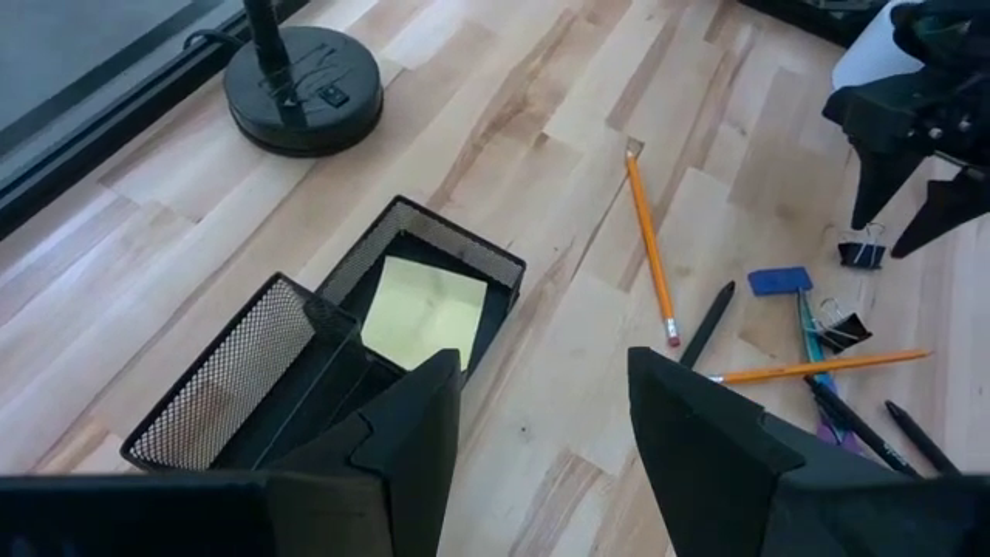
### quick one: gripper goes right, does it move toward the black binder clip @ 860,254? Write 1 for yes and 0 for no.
1

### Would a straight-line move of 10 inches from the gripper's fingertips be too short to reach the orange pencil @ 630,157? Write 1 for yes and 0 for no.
1

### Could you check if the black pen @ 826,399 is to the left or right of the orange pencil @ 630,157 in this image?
Right

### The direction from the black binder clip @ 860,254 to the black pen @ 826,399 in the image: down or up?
Down

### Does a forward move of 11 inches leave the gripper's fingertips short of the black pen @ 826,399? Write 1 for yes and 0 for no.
0

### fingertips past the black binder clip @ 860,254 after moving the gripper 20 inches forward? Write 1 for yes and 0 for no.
1

